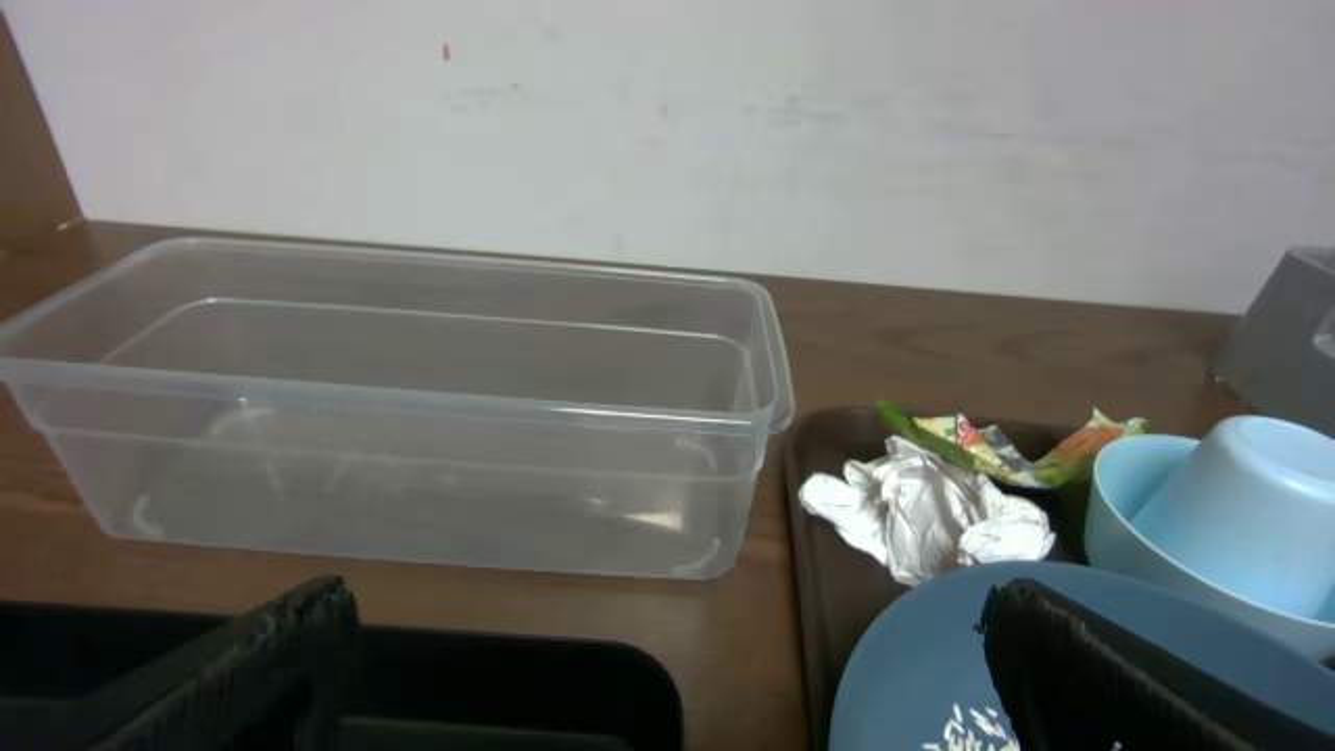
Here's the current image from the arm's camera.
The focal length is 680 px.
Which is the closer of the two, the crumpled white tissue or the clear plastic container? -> the clear plastic container
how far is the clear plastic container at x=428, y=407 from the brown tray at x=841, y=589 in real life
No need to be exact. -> 197 millimetres
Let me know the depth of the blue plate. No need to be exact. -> 263 millimetres
